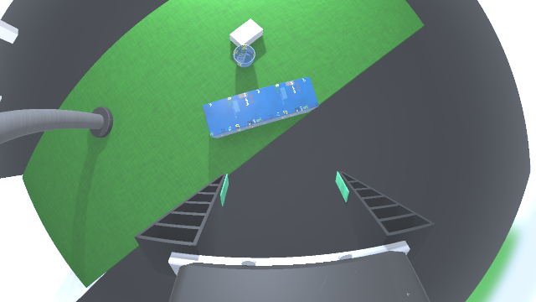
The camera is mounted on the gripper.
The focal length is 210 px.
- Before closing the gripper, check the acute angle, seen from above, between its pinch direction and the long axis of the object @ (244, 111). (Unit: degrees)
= 16
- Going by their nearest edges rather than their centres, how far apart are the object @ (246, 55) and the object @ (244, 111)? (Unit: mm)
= 83
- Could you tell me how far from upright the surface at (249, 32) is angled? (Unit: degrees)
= 89
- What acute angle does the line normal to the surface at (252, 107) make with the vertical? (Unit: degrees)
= 0
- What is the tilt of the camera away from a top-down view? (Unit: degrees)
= 6
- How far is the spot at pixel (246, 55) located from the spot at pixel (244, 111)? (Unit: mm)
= 186
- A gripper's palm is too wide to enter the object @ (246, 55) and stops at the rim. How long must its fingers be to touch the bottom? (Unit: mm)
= 36
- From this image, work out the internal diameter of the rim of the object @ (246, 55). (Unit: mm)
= 50
